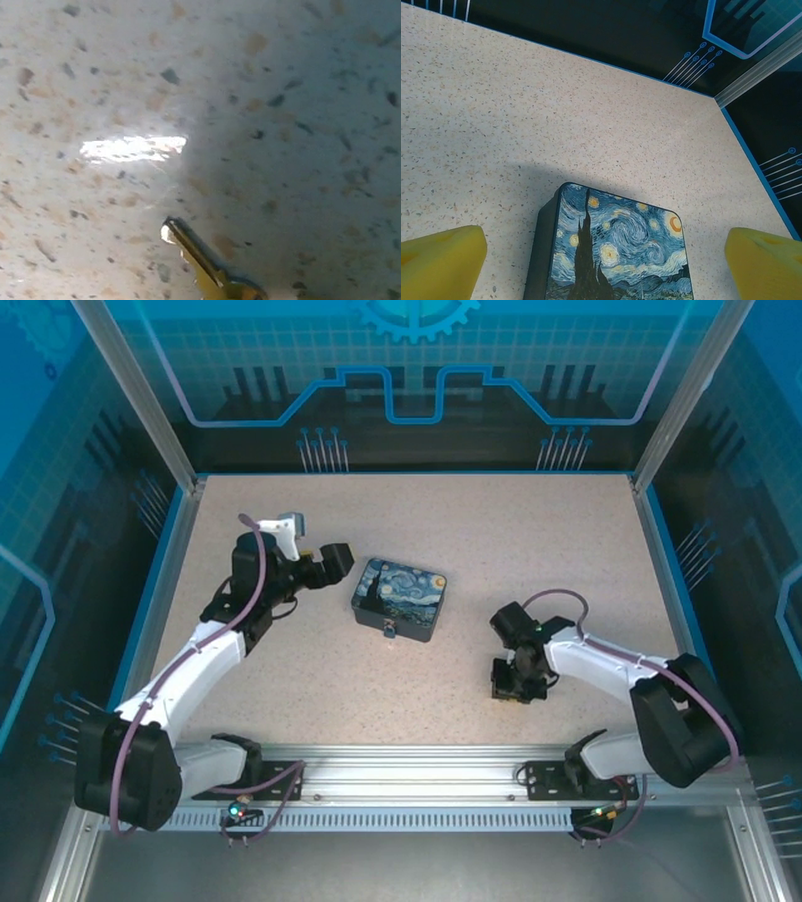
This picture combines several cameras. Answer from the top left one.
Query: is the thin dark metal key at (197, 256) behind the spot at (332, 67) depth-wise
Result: yes
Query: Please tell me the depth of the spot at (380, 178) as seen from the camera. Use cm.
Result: 7.1 centimetres
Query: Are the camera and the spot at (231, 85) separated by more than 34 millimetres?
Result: yes
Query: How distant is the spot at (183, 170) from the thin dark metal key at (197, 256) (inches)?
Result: 0.7 inches
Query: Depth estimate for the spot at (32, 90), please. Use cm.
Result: 8.1 centimetres
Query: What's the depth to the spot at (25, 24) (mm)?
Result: 76 millimetres
